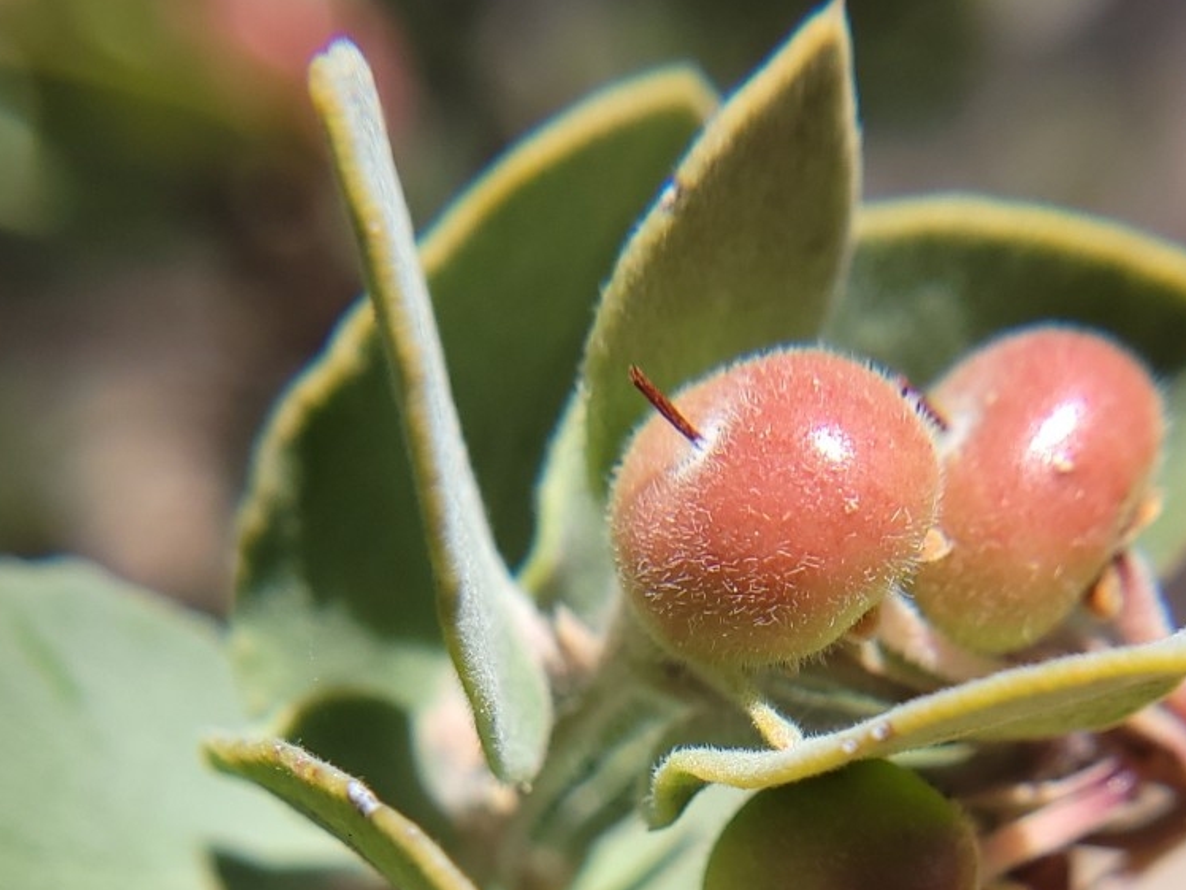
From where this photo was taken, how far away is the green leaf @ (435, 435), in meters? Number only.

0.060

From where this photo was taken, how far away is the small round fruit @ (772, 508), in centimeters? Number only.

6.2

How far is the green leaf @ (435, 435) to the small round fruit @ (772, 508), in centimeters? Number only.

0.8

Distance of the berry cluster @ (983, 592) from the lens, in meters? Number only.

0.067

